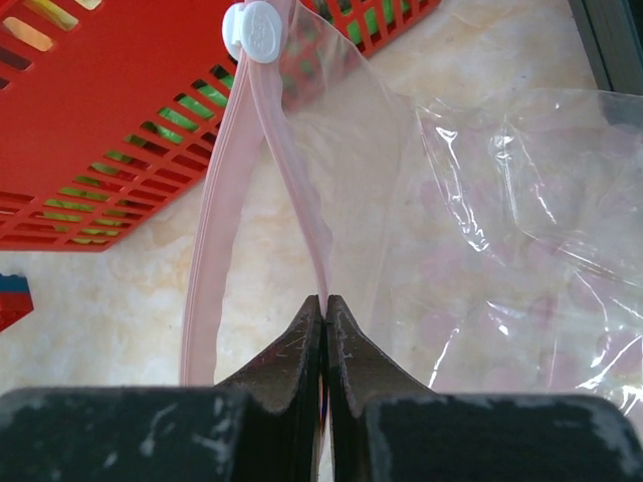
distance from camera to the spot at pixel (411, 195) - 330 mm.
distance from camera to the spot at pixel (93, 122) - 264 mm.
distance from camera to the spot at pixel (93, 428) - 32 mm.
